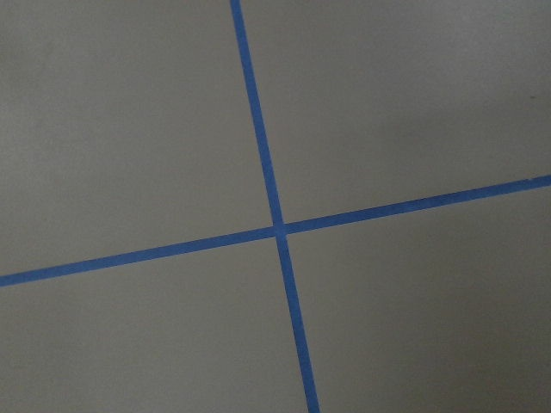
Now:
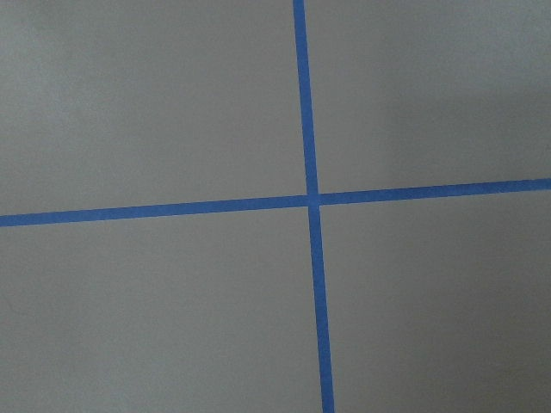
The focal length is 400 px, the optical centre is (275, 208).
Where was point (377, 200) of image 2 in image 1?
[338, 223]
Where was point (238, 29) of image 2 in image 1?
[193, 82]
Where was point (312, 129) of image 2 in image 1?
[271, 165]
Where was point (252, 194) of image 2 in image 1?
[222, 231]
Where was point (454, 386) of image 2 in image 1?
[431, 390]
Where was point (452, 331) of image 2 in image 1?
[423, 338]
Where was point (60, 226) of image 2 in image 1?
[47, 282]
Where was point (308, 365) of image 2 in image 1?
[293, 386]
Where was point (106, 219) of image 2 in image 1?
[89, 271]
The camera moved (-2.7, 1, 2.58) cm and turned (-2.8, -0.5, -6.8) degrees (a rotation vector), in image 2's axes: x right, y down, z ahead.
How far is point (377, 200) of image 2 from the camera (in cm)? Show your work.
Same point in image 1: (338, 223)
Lens distortion: small
Corrected for the turn = (338, 223) rotated by (2.8, 0.5, 6.8) degrees = (340, 211)
Parallax in x = 340 - 377 = -37 px
Pixels from centre = 340 - 275 = 65 px
Depth = (focal length × move right - pixels from centre × move ahead) / parallax = (400 × (-2.7) - 65 × 2.58) / (-37) = (-1080 - 167.7) / (-37) = -1247.7 / (-37) = 33.7 cm
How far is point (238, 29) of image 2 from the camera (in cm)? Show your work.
Same point in image 1: (193, 82)
Lens distortion: small
Corrected for the turn = (193, 82) rotated by (2.8, 0.5, 6.8) degrees = (212, 52)
Parallax in x = 212 - 238 = -26 px
Pixels from centre = 212 - 275 = -63 px
Depth = (focal length × move right - pixels from centre × move ahead) / parallax = (400 × (-2.7) - (-63) × 2.58) / (-26) = (-1080 - (-162.54)) / (-26) = -917.46 / (-26) = 35.3 cm
